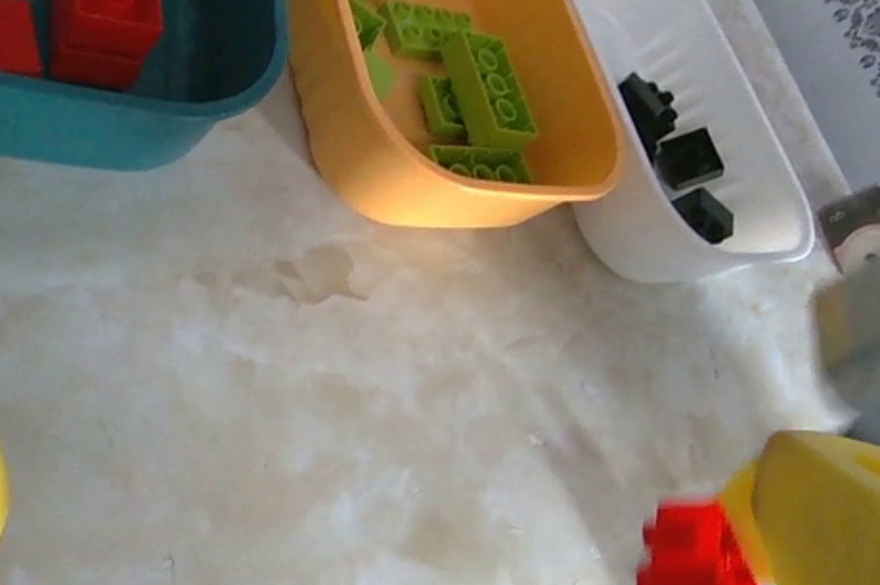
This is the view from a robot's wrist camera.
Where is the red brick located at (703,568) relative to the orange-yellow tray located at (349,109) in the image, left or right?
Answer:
Right
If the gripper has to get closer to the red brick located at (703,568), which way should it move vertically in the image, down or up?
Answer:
Down
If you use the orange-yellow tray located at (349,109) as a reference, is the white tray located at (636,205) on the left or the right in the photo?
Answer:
Right
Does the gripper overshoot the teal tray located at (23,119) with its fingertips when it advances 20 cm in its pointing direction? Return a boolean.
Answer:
True
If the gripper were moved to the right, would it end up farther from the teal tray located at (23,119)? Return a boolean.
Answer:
True
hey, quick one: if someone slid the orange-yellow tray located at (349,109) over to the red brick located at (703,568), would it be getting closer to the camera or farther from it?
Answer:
Closer
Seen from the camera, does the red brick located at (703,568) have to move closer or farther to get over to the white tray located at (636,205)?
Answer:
Farther
